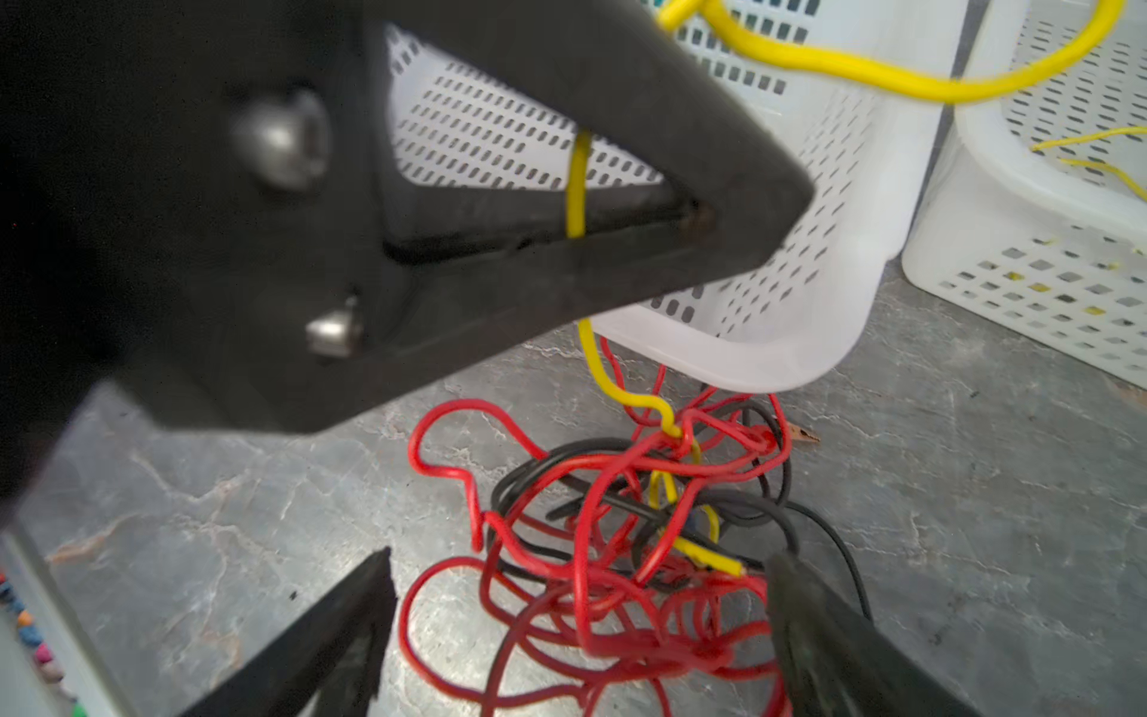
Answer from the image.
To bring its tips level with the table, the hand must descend 11.2 cm.
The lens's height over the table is 21.8 cm.
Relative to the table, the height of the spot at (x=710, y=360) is 10.4 cm.
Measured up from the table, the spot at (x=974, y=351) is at 0.0 cm.
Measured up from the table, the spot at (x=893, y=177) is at 10.6 cm.
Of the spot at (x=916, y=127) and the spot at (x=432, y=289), the spot at (x=432, y=289) is higher.
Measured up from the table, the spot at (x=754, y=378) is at 10.4 cm.
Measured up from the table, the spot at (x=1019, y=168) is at 10.6 cm.
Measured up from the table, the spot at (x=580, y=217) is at 16.8 cm.
